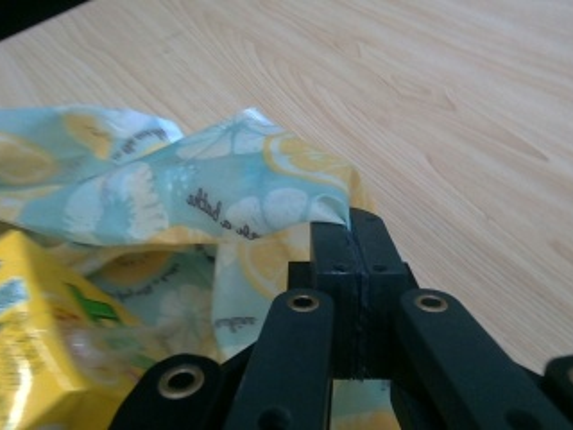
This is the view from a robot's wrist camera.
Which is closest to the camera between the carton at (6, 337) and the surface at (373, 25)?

the carton at (6, 337)

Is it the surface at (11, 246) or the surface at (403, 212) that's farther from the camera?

the surface at (403, 212)

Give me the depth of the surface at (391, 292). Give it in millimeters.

79 mm

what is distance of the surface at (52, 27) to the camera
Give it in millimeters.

442 mm

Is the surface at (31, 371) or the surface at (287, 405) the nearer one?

the surface at (287, 405)

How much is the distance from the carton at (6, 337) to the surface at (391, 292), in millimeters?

104 mm

